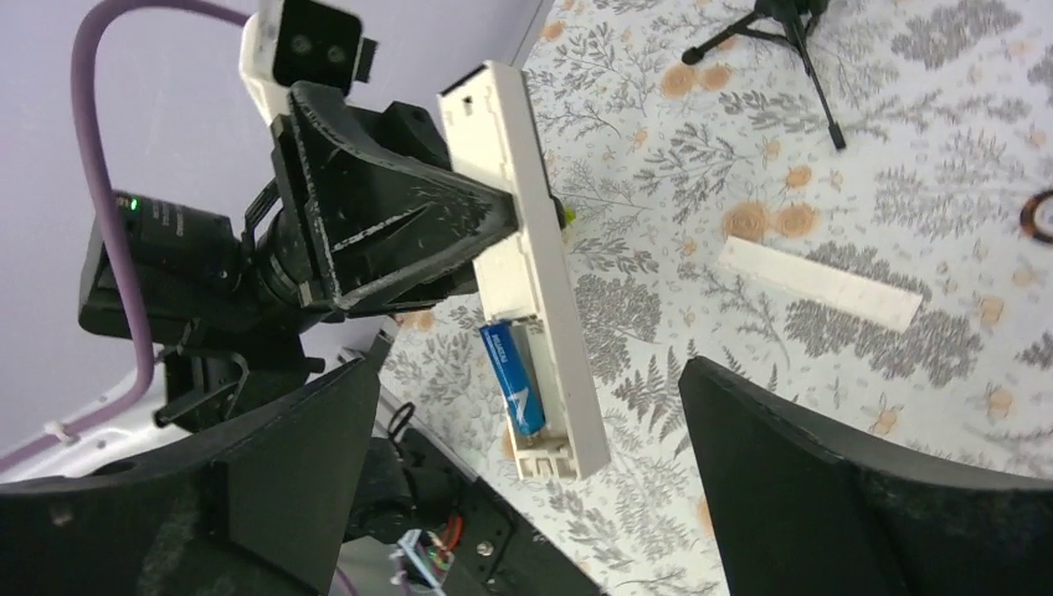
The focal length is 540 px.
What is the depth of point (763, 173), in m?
0.46
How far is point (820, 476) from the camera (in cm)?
7.8
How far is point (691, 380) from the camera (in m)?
0.14
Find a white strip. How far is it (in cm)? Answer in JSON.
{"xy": [879, 303], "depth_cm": 38.3}
